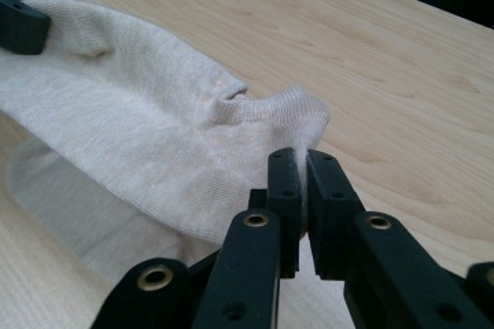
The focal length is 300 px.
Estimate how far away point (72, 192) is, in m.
0.17
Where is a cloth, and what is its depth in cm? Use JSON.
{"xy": [137, 173], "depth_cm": 11.0}
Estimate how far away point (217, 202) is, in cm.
10.2
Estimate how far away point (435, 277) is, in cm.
5.3
